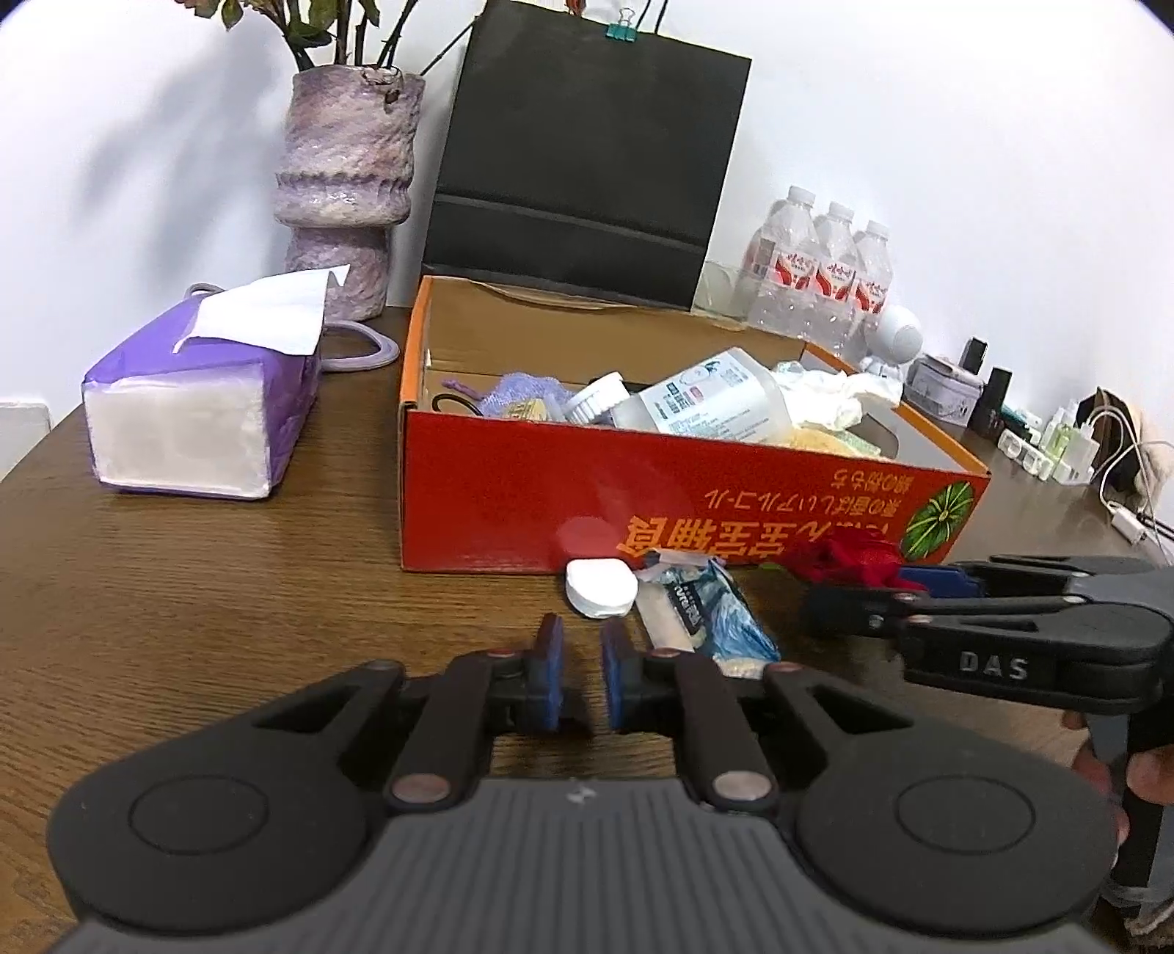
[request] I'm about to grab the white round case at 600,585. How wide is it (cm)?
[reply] Close to 2.9 centimeters.
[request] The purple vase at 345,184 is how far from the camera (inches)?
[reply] 14.9 inches.
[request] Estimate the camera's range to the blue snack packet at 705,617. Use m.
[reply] Maybe 0.200 meters.
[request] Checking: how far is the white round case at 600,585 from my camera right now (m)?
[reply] It's roughly 0.212 meters from the lens.
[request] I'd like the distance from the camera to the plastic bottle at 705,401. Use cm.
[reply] I'd estimate 26.6 centimeters.
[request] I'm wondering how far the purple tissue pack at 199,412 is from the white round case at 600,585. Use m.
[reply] Roughly 0.186 meters.
